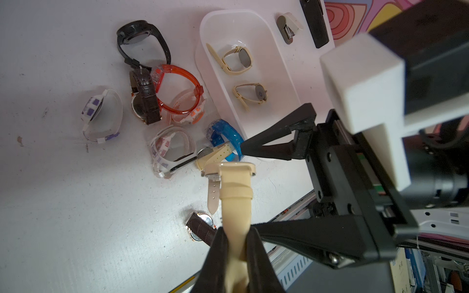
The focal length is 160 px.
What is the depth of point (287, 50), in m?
0.441
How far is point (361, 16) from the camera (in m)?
0.551
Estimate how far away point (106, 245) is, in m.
0.205
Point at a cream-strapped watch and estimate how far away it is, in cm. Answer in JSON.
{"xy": [245, 56], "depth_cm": 33.5}
